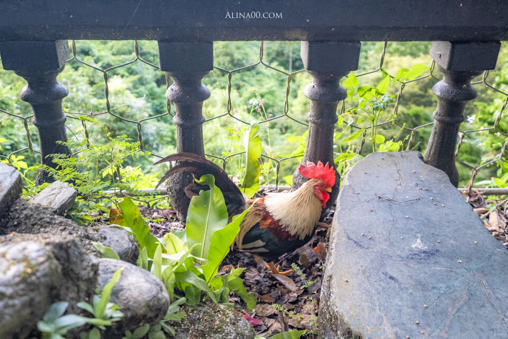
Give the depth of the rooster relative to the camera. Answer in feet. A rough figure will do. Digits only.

4

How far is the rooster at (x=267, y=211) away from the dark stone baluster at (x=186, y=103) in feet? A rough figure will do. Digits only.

1

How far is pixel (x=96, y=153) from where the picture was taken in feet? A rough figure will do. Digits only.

4

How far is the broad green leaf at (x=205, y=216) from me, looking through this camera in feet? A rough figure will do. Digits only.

4

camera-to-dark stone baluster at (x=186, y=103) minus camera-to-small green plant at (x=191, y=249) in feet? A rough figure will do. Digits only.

1

